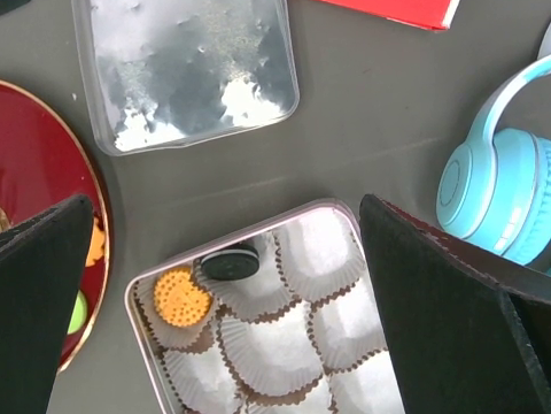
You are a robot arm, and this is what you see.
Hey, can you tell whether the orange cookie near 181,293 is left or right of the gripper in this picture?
Left.
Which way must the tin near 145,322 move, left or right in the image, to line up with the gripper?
Right.
